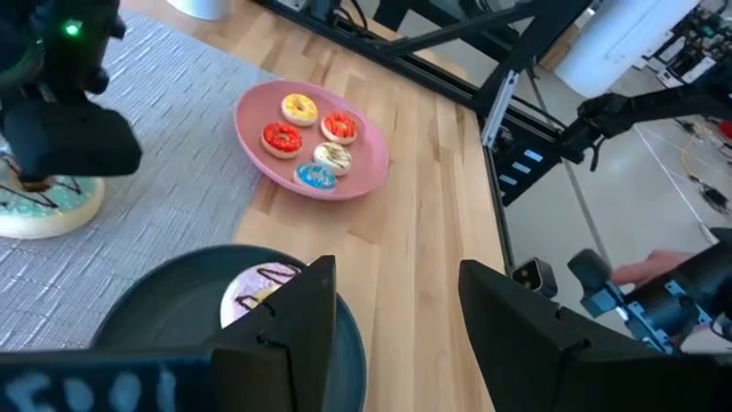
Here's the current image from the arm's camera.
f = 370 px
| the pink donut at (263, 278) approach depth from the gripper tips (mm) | 175 |
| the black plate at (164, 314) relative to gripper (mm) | left 167, down 115, forward 140 |
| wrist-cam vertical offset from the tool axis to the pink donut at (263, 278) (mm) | down 104 |
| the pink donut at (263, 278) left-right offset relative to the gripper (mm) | left 99 |
